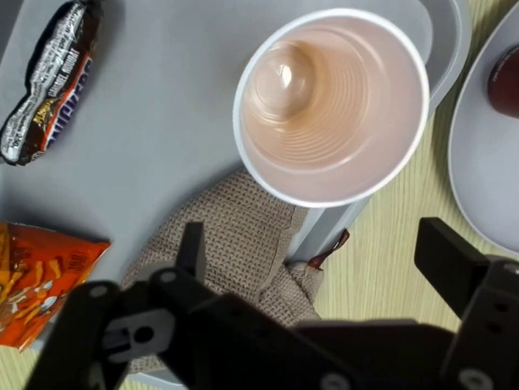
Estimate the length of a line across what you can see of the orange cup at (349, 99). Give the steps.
Real size ~ 9.1 cm
Opposite edges: (238, 148), (424, 67)
Size in pixels = sqrt((424 - 238)**2 + (148 - 67)**2) = 203 px
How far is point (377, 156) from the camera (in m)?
0.209
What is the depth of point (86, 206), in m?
0.314
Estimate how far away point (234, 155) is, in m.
0.310
